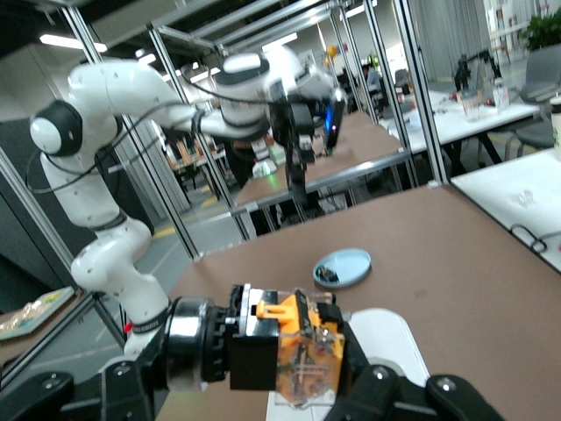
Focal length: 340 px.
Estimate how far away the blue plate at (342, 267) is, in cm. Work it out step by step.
True size ≈ 18.2 cm
Opposite edges: (313, 276), (371, 261)
Size in pixels = sqrt((371 - 313)^2 + (276 - 261)^2) = 60 px
Distance from the camera = focal length * true size / size in pixels = 340 * 18.2 / 60 = 103.1 cm
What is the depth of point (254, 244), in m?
1.53
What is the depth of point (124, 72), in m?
0.70
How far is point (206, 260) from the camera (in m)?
1.56
